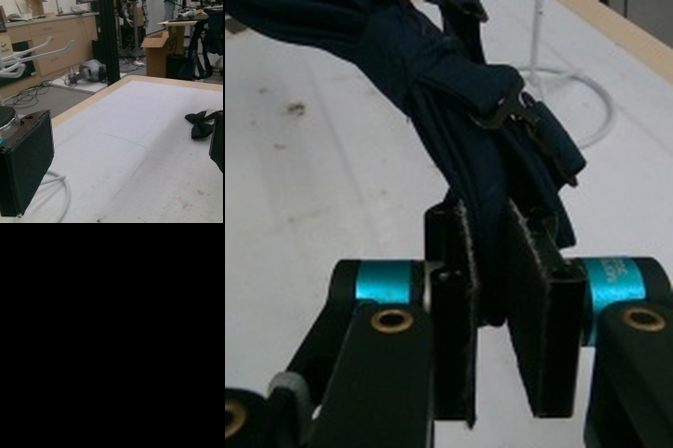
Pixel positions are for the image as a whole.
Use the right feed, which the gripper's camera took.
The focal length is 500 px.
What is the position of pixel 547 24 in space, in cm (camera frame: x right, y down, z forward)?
(11.1, -22.6, 56.6)

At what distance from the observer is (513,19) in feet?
1.885

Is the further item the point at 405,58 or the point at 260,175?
the point at 260,175

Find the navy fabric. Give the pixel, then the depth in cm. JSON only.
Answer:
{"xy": [487, 120], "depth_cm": 10.7}

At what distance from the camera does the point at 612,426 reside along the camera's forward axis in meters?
0.070

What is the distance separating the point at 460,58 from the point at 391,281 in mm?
56

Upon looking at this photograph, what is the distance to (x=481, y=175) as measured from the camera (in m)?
0.110

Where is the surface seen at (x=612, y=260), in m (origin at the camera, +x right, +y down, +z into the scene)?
(0.028, 0.006, 0.087)

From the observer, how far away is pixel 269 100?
0.470 metres

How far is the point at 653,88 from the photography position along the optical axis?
470 millimetres

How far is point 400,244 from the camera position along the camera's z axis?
0.341 metres

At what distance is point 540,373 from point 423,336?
2.7 centimetres

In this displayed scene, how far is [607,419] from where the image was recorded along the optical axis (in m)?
0.071

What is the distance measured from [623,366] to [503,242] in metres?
0.051

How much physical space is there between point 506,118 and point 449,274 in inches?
1.65

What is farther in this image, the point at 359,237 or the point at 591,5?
the point at 591,5

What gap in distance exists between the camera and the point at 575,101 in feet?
1.499

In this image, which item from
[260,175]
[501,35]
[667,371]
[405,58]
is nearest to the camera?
[667,371]
